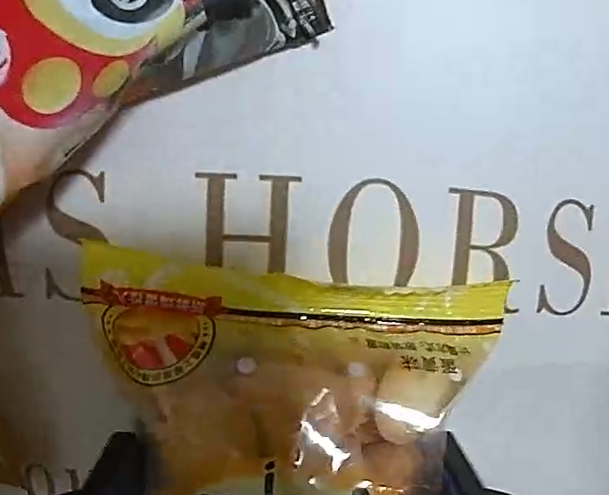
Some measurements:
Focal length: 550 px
As for pixel <88, 494> and pixel <152, 362>, the farther away is pixel <152, 362>.
Pixel <514, 269> lies at roughly 0.11 m from the camera.
As far as I can tell, pixel <104, 406> is 0.11 m from the camera.
Pixel <563, 94> lies at roughly 0.10 m from the camera.
The z-distance from the camera to pixel <443, 125> is 0.10 m.
In camera coordinates, pixel <366, 413> has a depth of 0.10 m.
